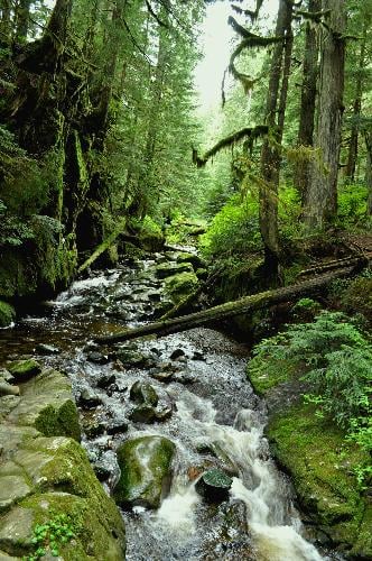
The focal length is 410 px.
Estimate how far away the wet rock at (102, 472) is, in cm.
498.4
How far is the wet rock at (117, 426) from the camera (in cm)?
591.8
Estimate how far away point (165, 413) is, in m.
6.44
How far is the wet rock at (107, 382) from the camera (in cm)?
720.7
